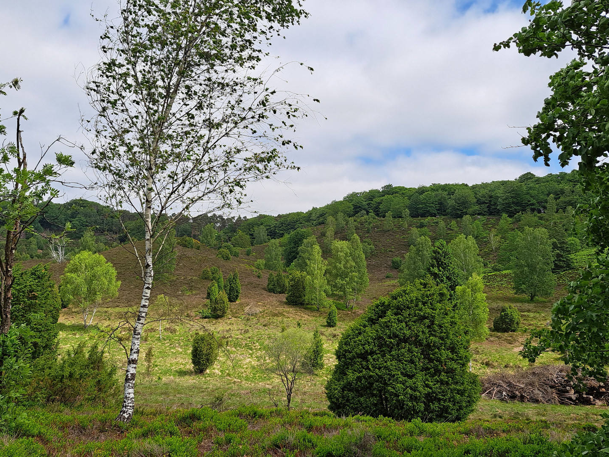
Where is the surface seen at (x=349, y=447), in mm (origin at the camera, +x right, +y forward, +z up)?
(697, 5067, -3409)

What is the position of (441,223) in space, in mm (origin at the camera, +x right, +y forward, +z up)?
(29012, 69739, 1123)

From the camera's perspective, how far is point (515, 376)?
17.1 metres

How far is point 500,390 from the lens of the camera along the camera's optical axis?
15.9 m

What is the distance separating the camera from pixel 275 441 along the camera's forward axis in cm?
535

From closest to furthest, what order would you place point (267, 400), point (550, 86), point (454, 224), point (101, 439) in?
point (550, 86)
point (101, 439)
point (267, 400)
point (454, 224)

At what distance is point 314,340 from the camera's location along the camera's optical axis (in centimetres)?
1782

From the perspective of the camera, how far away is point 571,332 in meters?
2.85

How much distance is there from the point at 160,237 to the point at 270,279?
36395mm

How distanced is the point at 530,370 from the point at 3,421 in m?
22.7

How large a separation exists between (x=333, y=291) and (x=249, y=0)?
35.1 metres

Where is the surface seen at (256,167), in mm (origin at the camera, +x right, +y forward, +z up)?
(-1060, 7025, 1331)

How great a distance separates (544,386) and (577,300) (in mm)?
17491

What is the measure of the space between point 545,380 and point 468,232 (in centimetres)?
5342

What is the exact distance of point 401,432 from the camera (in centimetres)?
588

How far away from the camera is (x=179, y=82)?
671 centimetres

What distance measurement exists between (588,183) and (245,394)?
15.1m

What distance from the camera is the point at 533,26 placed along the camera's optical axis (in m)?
3.05

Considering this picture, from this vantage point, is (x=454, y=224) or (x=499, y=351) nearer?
(x=499, y=351)

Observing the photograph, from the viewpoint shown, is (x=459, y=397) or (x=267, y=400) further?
(x=267, y=400)

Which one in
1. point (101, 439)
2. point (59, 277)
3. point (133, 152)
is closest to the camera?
point (101, 439)

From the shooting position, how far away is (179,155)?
265 inches

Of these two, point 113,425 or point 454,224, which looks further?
point 454,224
